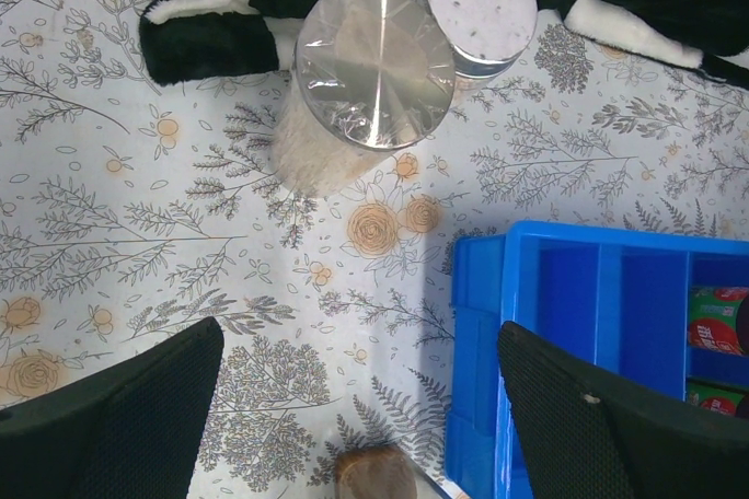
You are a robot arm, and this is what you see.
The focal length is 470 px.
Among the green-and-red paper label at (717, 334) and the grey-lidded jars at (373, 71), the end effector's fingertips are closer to the grey-lidded jars.
